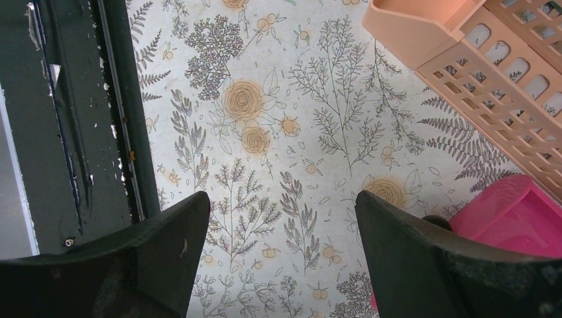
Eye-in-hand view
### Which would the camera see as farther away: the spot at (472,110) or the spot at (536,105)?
the spot at (472,110)

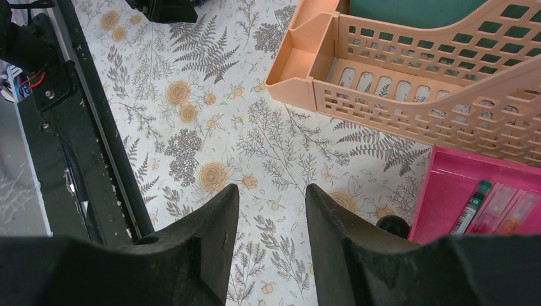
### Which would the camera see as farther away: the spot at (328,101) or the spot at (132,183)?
the spot at (132,183)

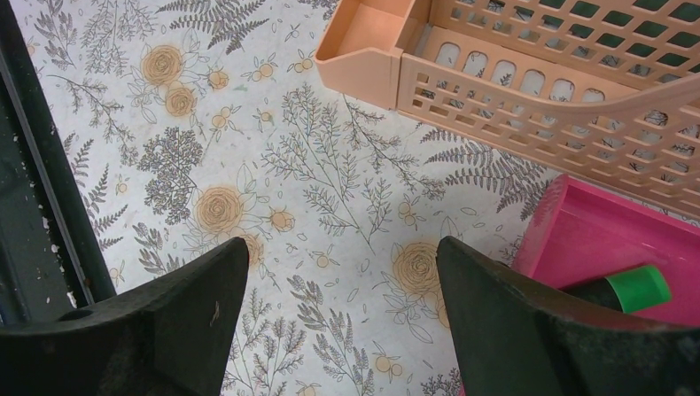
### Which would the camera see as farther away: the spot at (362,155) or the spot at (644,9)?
the spot at (362,155)

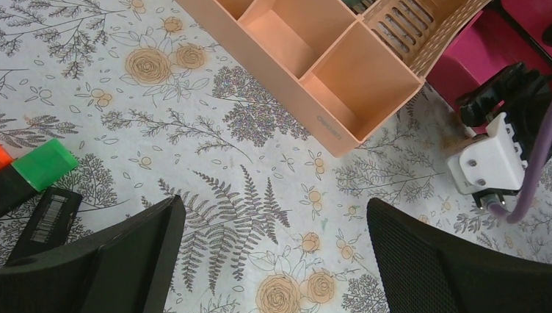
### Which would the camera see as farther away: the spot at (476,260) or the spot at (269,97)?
the spot at (269,97)

